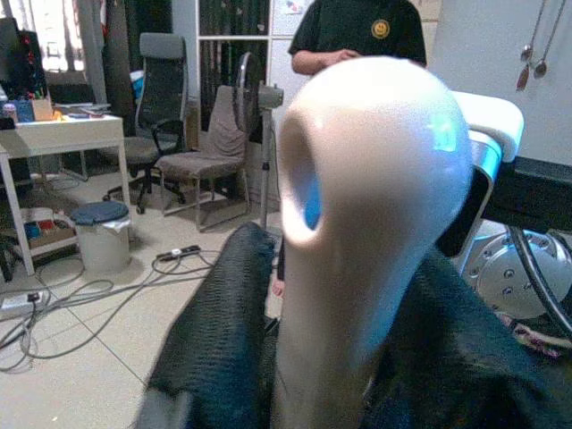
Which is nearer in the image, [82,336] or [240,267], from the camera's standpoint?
[240,267]

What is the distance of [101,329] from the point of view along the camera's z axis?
4.102 feet

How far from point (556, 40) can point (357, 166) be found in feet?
4.70

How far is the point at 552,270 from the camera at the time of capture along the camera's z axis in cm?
26.4

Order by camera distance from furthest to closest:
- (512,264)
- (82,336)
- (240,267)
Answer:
1. (82,336)
2. (512,264)
3. (240,267)

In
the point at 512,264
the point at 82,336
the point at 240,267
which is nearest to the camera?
the point at 240,267

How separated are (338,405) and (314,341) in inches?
0.84

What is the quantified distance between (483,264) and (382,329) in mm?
223

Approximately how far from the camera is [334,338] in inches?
2.78

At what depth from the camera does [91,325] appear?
4.140ft

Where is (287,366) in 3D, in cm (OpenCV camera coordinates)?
(0.0, 3.4, 8.1)

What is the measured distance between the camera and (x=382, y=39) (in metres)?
1.19

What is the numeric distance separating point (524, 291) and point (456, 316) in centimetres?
24.2

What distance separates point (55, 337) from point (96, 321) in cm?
12.5

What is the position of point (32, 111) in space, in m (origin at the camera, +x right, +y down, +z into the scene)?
(-1.019, -0.410, 1.424)

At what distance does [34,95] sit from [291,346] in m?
1.79

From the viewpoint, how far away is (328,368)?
7.4 cm

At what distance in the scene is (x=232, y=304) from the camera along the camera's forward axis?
64mm

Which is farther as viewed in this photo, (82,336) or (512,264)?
(82,336)

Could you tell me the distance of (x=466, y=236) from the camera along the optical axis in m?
0.15

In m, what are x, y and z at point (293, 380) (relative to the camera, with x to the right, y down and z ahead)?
(0.001, 0.038, 0.082)

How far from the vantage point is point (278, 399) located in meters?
0.09
